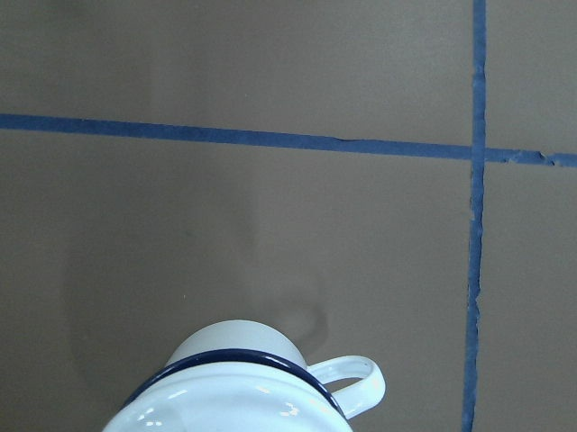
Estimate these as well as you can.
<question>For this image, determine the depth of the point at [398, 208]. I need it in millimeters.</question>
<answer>292 mm.</answer>
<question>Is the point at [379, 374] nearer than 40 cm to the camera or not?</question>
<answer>Yes.</answer>
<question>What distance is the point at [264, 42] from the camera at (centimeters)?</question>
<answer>28.7 cm.</answer>
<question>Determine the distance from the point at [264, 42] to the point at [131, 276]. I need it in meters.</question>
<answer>0.181 m.</answer>
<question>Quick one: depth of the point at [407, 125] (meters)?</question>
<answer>0.294 m.</answer>
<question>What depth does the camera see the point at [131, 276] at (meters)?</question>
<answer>0.274 m.</answer>
